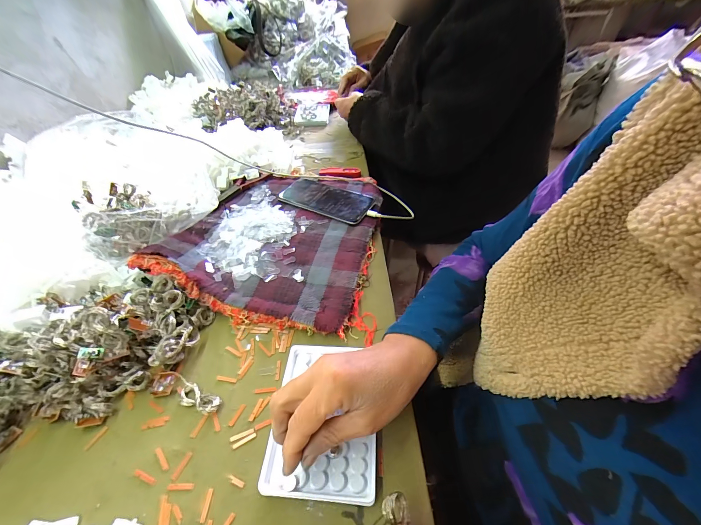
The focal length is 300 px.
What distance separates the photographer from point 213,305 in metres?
0.367

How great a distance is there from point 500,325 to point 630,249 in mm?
102

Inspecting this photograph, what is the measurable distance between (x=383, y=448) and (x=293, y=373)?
0.366ft

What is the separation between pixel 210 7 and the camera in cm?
116.9

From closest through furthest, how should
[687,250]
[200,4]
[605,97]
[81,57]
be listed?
[687,250] → [81,57] → [200,4] → [605,97]

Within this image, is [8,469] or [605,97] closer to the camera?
[8,469]

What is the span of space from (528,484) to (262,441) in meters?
0.247

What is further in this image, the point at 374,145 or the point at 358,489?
the point at 374,145

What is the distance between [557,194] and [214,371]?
0.380 metres

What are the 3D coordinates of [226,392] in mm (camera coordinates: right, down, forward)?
(-129, 135, 307)

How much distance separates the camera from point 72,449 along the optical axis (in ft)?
0.915

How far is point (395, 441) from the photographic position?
0.269m

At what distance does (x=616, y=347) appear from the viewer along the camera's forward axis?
0.627 ft

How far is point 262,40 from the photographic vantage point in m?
1.324

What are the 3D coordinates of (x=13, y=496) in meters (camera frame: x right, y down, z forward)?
(-0.288, 0.200, 0.253)

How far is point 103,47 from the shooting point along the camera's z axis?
0.820m

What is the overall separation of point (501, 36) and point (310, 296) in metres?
0.560

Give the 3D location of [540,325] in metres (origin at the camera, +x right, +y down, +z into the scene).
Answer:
(0.147, 0.049, 0.230)

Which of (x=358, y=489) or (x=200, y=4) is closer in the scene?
(x=358, y=489)

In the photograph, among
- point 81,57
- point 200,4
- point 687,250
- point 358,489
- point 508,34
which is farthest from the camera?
point 200,4

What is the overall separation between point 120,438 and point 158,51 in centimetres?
125.6

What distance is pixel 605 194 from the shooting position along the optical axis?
18.5 centimetres

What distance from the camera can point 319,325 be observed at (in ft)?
1.127
